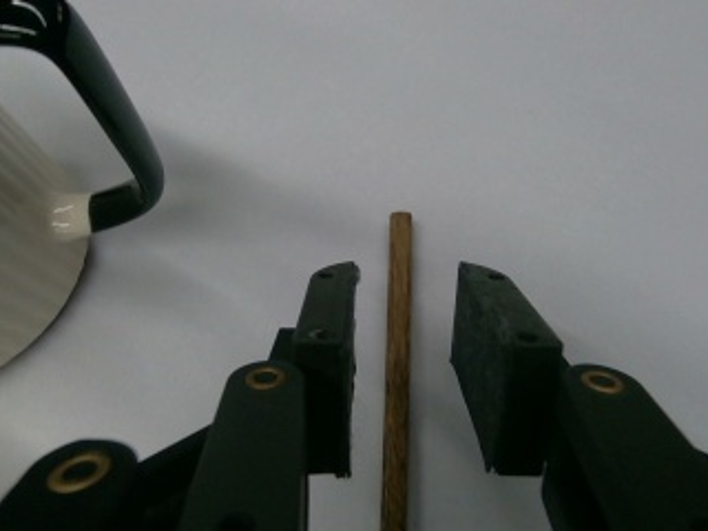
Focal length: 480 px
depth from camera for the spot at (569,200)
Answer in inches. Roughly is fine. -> I'd estimate 6 inches.
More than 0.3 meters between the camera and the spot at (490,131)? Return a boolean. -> false
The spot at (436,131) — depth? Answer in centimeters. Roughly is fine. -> About 17 centimeters.
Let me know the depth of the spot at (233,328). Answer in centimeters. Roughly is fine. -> Around 14 centimeters.
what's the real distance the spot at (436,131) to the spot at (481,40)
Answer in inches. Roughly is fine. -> Somewhere around 2 inches.
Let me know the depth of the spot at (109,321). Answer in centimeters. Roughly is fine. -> Somewhere near 15 centimeters.
